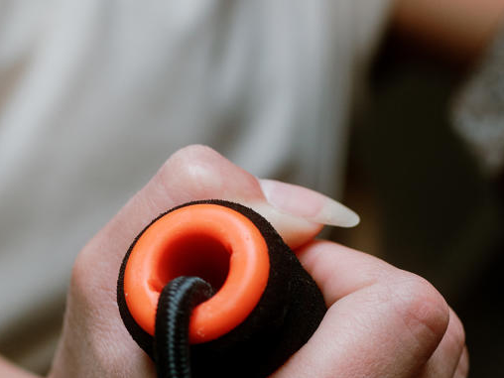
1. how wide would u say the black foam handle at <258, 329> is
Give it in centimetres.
4.0 centimetres.
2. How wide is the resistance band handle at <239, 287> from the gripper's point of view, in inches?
1.5 inches.
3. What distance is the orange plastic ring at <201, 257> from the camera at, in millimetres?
261 millimetres.
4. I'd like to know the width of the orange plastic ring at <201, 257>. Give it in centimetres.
3.2 centimetres.
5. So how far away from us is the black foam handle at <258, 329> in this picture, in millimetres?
248 millimetres.
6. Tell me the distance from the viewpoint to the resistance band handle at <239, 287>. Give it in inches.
9.7 inches.
